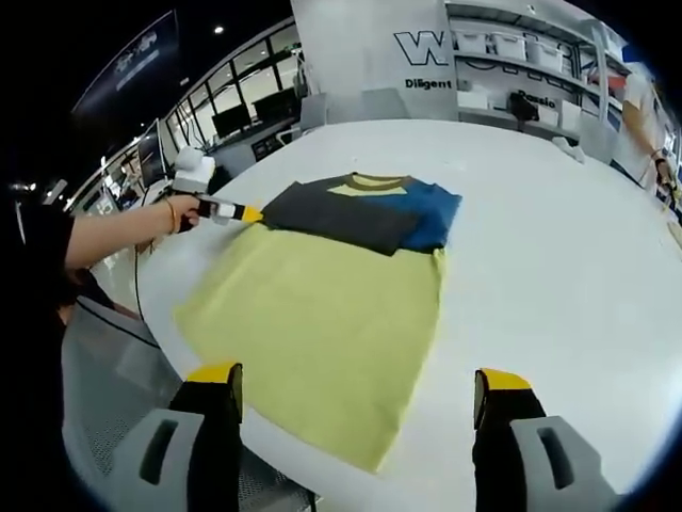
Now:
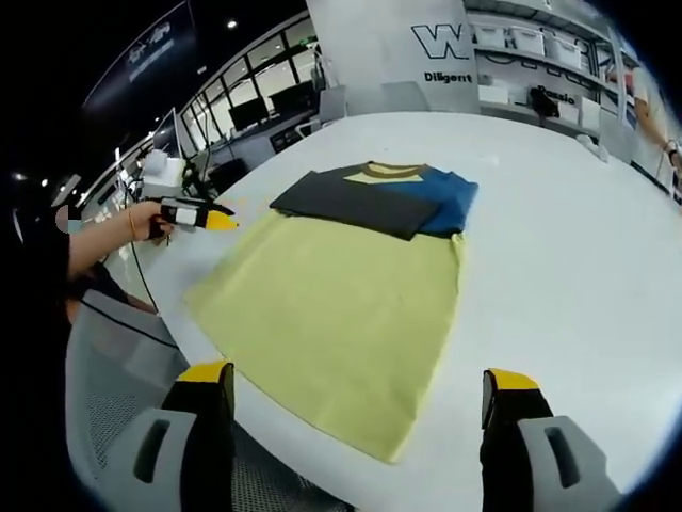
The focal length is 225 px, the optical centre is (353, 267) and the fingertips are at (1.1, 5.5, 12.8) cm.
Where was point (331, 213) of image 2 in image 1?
[315, 227]
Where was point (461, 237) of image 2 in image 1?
[443, 252]
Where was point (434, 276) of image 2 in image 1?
[413, 289]
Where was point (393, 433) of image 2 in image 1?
[377, 445]
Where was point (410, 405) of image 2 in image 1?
[393, 418]
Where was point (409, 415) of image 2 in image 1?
[392, 427]
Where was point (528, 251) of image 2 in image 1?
[506, 260]
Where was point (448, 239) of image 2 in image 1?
[429, 254]
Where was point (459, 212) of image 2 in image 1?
[442, 226]
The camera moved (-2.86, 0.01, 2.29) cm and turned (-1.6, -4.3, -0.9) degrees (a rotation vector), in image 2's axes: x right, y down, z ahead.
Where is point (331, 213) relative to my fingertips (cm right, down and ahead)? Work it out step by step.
Match in image 1: (315, 227)
Lens distortion: too large to triangulate
Estimated depth ≈ 33.9 cm
Right of the camera ≈ -3.4 cm
Down from the camera ≈ -8.3 cm
From the fingertips = (right, down, depth) - fingertips = (-3.4, -8.3, 33.9) - (1.1, 5.5, 12.8) = (-4.5, -13.8, 21.1) cm
Between the fingers? no
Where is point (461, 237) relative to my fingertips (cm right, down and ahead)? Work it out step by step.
Match in image 1: (443, 252)
Lens distortion: too large to triangulate
Estimated depth ≈ 24.7 cm
Right of the camera ≈ 13.0 cm
Down from the camera ≈ -3.7 cm
From the fingertips = (right, down, depth) - fingertips = (13.0, -3.7, 24.7) - (1.1, 5.5, 12.8) = (11.9, -9.2, 11.9) cm
Between the fingers? no
